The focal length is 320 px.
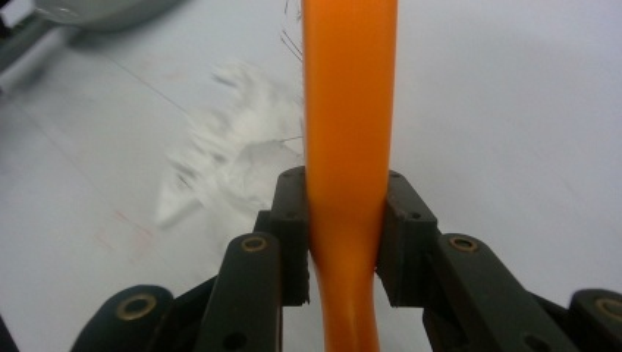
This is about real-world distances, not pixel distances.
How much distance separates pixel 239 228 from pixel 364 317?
13.1cm

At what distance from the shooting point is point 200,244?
0.21 meters

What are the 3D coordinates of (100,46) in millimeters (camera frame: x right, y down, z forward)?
(-212, -130, 319)

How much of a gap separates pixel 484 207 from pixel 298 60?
16.7 cm

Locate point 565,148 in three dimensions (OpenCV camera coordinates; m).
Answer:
(0.143, -0.015, 0.177)

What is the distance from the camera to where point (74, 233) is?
0.24m

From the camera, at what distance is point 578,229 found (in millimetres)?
162

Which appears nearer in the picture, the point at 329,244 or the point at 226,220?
the point at 329,244

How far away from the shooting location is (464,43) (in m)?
0.22

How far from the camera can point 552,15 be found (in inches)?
8.25

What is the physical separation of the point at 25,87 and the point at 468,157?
1.356 feet

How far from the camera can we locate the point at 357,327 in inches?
3.64

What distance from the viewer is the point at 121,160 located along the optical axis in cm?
25.6

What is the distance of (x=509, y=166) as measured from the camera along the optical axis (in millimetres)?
181

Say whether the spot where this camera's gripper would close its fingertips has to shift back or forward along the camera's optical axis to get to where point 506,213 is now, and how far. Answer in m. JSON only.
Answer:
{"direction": "forward", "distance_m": 0.060}

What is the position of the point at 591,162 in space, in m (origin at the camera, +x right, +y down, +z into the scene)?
(0.153, -0.007, 0.172)

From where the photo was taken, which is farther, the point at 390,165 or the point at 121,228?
the point at 121,228

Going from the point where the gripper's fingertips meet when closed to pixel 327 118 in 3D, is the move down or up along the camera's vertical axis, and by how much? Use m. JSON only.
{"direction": "up", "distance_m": 0.021}

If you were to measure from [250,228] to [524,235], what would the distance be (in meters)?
0.16

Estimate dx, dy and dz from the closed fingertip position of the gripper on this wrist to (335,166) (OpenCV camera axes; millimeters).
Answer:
(-2, -9, -30)

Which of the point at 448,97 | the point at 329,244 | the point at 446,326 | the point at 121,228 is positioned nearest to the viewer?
the point at 446,326

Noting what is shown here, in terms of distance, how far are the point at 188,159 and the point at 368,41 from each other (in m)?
0.20

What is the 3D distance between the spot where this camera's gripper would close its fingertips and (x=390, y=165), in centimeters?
9.6

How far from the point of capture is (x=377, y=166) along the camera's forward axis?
83 mm

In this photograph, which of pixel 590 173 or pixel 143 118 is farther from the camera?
pixel 143 118

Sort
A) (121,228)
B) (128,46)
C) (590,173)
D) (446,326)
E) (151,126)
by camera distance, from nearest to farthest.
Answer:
(446,326), (590,173), (121,228), (151,126), (128,46)

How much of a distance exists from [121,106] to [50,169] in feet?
0.26
